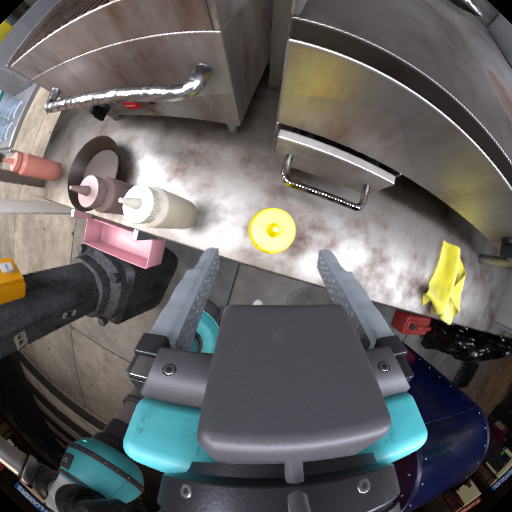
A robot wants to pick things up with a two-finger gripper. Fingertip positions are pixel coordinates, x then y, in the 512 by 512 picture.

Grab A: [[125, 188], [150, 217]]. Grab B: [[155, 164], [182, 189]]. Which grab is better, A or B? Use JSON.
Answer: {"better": "A", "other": "misses"}

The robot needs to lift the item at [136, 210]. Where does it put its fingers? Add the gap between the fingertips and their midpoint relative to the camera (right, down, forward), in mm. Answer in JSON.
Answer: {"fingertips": [[123, 218], [146, 183]], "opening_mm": 52, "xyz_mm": [-146, -65, 214]}

